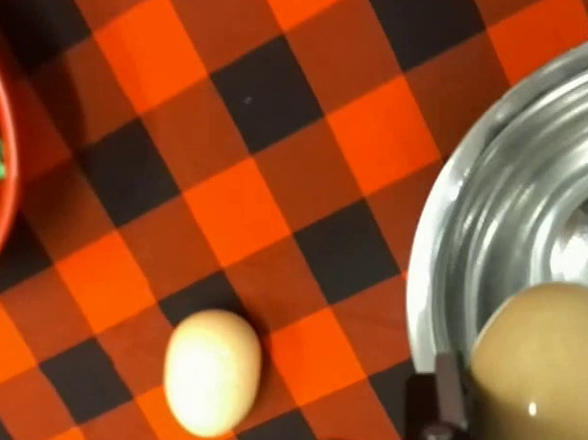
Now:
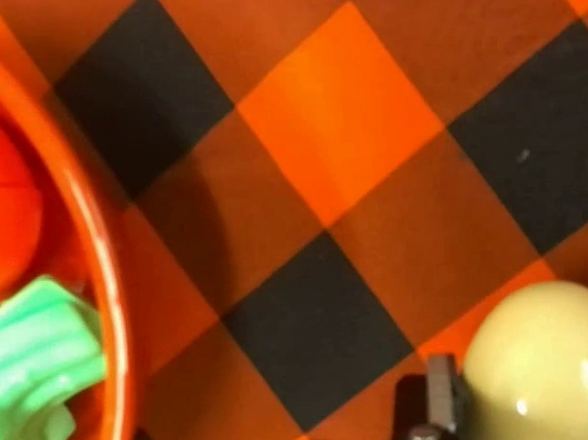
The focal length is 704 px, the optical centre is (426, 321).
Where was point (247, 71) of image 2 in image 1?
[101, 12]
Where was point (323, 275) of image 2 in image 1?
[135, 142]
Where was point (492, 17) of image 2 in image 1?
[239, 20]
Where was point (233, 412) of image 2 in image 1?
[77, 210]
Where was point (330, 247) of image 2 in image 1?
[140, 127]
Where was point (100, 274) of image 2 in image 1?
[4, 126]
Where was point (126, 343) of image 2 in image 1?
[15, 162]
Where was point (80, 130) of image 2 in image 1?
out of view
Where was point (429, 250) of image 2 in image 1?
[194, 140]
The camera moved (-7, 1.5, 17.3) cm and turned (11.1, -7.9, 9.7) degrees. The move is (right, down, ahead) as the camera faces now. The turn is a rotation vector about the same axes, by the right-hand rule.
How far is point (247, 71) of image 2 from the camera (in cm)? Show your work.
Same point in image 1: (101, 12)
Lens distortion: small
Without the rotation = (101, 12) rotated by (-11.1, 7.9, -9.7) degrees = (195, 219)
Disparity in y = 219 - 71 = 148 px
Pixels from centre = 219 - 321 = -102 px
Depth = (focal length × move down - pixels from centre × move ahead) / disparity = (704 × 1.5 - (-102) × 17.3) / 148 = (1056 - (-1764.6)) / 148 = 2820.6 / 148 = 19.1 cm
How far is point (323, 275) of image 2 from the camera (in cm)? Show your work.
Same point in image 1: (135, 142)
Lens distortion: small
Without the rotation = (135, 142) rotated by (-11.1, 7.9, -9.7) degrees = (235, 326)
Disparity in x = 235 - 323 = -88 px
Pixels from centre = 235 - 426 = -191 px
Depth = (focal length × move right - pixels from centre × move ahead) / disparity = (704 × (-7) - (-191) × 17.3) / (-88) = (-4928 - (-3304.3)) / (-88) = -1623.7 / (-88) = 18.5 cm
